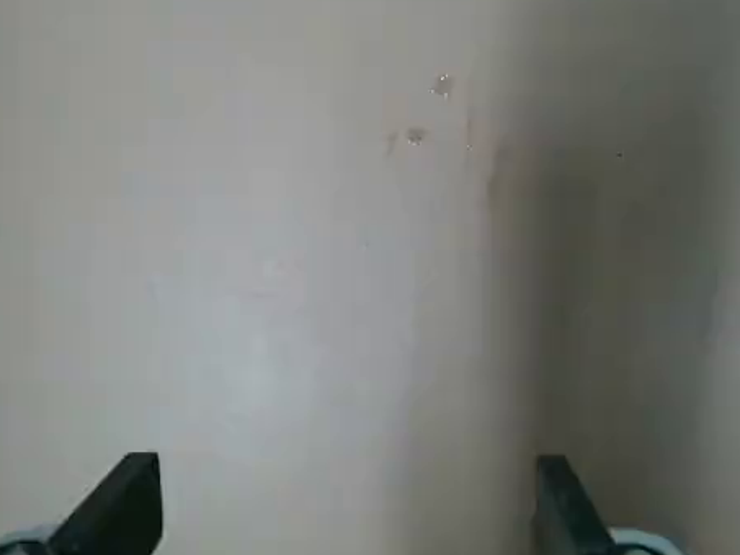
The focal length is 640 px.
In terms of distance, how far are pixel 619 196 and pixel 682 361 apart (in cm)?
17.4

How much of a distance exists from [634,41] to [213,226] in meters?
0.430

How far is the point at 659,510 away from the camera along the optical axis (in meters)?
0.635

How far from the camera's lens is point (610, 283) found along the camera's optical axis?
23.73 inches

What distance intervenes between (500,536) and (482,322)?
0.734ft

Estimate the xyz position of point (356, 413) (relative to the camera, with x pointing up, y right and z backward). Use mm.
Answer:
(-135, -13, -636)

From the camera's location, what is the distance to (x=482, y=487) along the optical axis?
64.1cm

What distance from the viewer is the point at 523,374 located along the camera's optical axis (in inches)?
24.46

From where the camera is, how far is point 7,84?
0.602 m

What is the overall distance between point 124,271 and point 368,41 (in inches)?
12.71

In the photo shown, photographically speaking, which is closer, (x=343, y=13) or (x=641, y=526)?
(x=343, y=13)

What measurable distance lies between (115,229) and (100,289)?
62 millimetres

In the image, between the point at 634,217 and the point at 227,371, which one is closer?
the point at 634,217

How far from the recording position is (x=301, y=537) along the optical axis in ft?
2.166

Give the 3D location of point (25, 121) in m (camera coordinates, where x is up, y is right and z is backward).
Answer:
(0.150, -0.330, -0.607)

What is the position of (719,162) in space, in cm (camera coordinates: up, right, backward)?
(10.8, 32.8, -58.0)

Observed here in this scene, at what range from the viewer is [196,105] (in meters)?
0.597

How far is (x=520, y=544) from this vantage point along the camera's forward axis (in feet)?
2.125

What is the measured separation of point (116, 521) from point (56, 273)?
22.54 inches

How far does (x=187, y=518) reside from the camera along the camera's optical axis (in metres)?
0.663

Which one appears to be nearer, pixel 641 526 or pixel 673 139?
pixel 673 139
